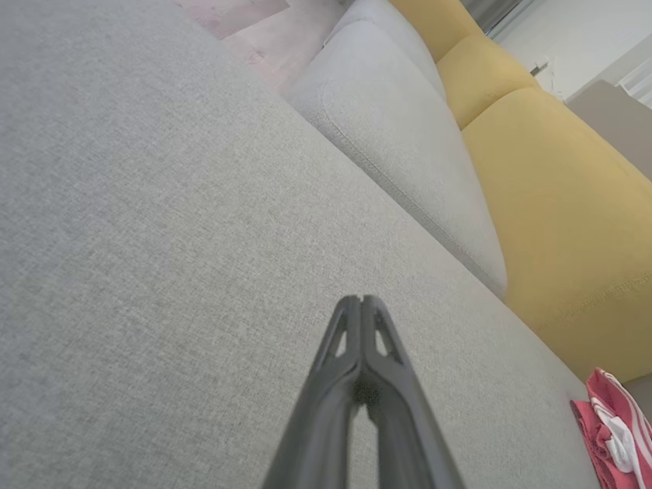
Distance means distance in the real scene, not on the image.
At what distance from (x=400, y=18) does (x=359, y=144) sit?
2125 mm

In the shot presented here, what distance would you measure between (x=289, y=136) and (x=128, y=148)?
169 mm

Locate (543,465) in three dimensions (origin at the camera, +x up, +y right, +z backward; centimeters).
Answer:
(-20.4, 20.0, -31.5)

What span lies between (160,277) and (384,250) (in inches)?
8.17

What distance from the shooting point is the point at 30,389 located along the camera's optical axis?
0.137 meters

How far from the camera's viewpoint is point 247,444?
0.170 metres

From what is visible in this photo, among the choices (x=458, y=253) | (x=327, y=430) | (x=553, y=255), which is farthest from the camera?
(x=553, y=255)

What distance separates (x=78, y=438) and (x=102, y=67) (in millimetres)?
225

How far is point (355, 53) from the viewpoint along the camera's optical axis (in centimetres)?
92.1

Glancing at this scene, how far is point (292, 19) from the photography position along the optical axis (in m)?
2.032

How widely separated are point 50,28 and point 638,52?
2088mm

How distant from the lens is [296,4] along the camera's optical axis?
2.262 metres

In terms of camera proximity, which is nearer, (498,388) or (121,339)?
(121,339)

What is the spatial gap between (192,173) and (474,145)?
1.371 m

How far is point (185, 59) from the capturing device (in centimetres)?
33.3

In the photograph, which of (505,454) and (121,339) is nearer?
(121,339)

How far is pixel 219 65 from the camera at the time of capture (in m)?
0.374

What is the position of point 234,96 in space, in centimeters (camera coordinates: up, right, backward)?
(12.9, -7.9, -35.0)

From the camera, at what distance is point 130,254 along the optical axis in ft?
0.615

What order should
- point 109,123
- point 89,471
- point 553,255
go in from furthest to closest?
point 553,255, point 109,123, point 89,471

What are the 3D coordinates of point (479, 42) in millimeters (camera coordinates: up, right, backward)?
(1189, 900, -2226)

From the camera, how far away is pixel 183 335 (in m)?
0.180

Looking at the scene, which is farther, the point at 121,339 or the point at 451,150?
the point at 451,150
